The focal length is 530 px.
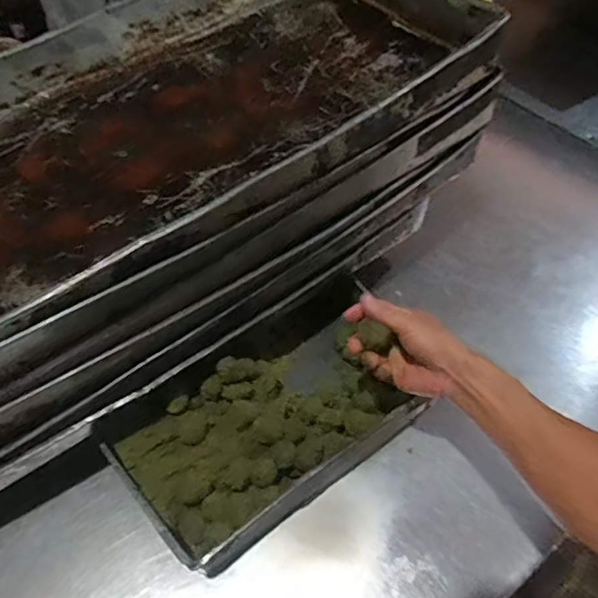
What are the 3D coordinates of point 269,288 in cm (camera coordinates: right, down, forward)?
(-3.4, -1.1, 61.2)

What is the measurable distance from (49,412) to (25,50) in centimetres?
43.5

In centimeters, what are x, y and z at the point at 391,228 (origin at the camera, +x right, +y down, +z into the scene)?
(12.1, -9.2, 69.9)

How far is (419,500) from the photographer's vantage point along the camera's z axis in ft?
1.988

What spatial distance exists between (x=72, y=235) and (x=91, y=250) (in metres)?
0.030

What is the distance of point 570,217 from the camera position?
867 millimetres

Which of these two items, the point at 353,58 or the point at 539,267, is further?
the point at 539,267

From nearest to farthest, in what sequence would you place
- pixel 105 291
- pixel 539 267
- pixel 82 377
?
pixel 105 291 → pixel 82 377 → pixel 539 267

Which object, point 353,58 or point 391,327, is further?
point 353,58

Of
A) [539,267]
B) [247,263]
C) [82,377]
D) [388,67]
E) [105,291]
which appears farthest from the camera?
[539,267]

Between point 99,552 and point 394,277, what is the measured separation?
527mm

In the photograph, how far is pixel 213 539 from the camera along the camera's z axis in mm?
529

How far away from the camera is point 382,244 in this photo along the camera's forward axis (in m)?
0.714

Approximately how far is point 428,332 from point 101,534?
1.416 ft

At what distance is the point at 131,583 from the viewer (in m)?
0.570

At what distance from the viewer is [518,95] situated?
3.487ft

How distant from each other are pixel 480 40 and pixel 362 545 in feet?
1.791

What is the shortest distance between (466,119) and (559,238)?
33.4 cm

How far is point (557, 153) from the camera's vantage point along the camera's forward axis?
1007 mm

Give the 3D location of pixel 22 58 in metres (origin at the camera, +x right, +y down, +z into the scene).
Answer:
(-0.331, -0.287, 0.646)

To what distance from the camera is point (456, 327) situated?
0.754 m

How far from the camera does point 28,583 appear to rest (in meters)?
0.566

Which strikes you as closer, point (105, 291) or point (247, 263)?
point (105, 291)
